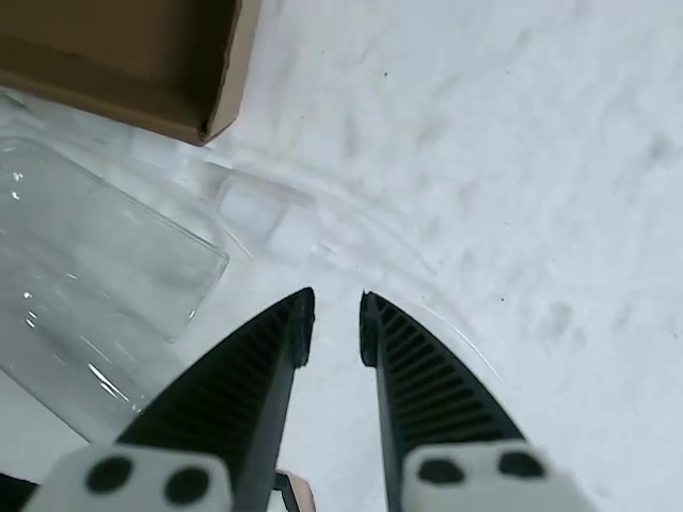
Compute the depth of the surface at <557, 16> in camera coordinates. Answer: ~17.0 cm.
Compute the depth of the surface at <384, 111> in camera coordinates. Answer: ~18.3 cm.
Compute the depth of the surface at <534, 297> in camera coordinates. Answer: ~21.2 cm.
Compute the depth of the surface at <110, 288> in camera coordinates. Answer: ~21.2 cm.
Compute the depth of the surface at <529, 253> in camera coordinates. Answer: ~20.4 cm.
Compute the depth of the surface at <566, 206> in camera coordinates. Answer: ~19.7 cm.
